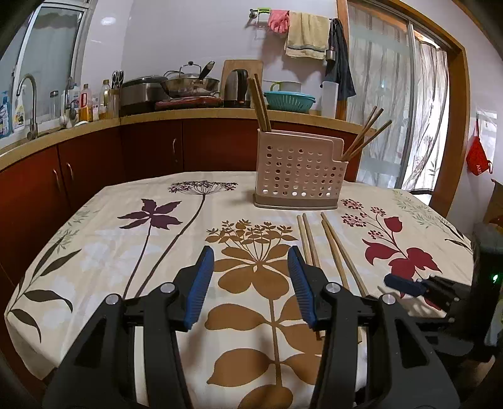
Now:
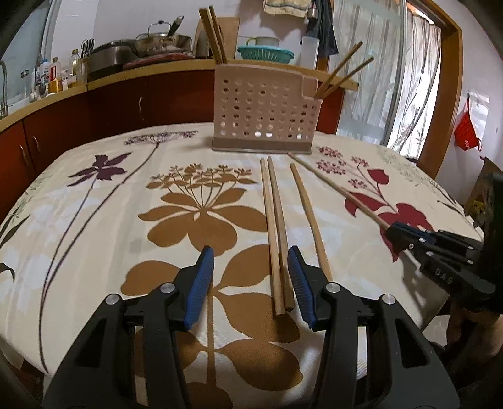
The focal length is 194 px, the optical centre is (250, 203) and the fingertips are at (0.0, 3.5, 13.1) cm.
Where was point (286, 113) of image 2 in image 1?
[318, 175]
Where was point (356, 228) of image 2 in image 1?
[374, 275]
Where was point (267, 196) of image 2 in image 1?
[307, 251]
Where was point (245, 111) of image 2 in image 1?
[285, 174]
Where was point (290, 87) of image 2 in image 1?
[323, 153]
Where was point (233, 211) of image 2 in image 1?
[282, 264]
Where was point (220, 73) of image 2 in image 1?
[264, 140]
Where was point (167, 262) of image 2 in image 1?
[240, 305]
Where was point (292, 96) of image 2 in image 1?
[324, 161]
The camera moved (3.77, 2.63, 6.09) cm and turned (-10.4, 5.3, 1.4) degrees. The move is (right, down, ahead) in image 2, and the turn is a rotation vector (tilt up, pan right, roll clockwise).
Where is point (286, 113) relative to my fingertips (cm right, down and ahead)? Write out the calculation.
Same point in image 1: (318, 175)
Lens distortion: too large to triangulate
Depth: about 28.9 cm
Right of the camera: about 5.8 cm
Down from the camera: about -14.6 cm
Offset = (right, down, depth) - fingertips = (5.8, -14.6, 28.9) - (0.0, 3.5, 13.1) = (5.8, -18.1, 15.8) cm
Would the fingertips close on that exact spot? no
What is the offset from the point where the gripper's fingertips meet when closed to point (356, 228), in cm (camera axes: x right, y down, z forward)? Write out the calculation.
Same point in image 1: (374, 275)
Lens distortion: too large to triangulate
Depth: about 18.9 cm
Right of the camera: about 11.6 cm
Down from the camera: about 2.8 cm
Offset = (right, down, depth) - fingertips = (11.6, 2.8, 18.9) - (0.0, 3.5, 13.1) = (11.6, -0.7, 5.8) cm
Would the fingertips close on that exact spot? no
